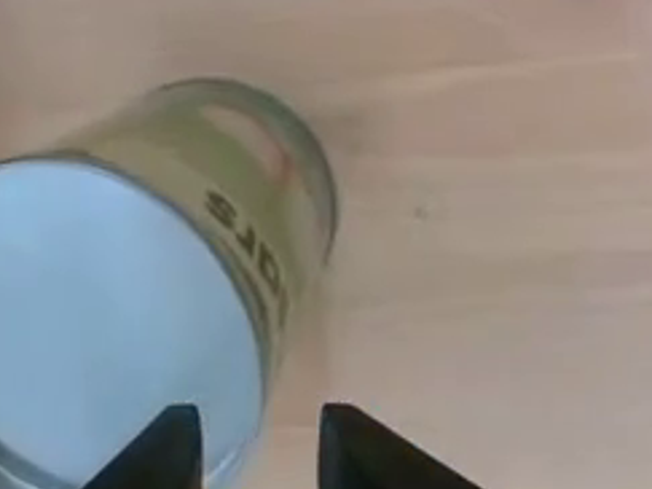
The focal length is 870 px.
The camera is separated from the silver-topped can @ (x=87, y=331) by 14.5 cm.
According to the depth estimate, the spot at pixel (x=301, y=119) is 22.7 cm from the camera.
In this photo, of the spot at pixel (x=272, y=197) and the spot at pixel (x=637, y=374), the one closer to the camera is the spot at pixel (x=272, y=197).
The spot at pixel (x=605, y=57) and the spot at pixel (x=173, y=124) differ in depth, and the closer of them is the spot at pixel (x=173, y=124).
